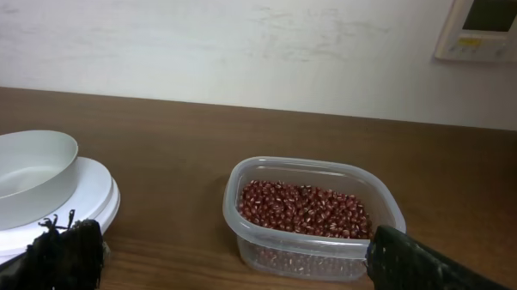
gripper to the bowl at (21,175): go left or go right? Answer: From what I can see, left.
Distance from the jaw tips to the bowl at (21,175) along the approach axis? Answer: 193 millimetres along the approach axis.
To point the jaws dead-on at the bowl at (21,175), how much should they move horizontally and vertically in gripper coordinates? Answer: The gripper should go 249 millimetres to the left and 101 millimetres down.
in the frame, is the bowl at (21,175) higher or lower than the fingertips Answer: In the frame, the bowl at (21,175) appears higher than the fingertips.
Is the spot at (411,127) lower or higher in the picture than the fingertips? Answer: In the picture, the spot at (411,127) appears higher than the fingertips.
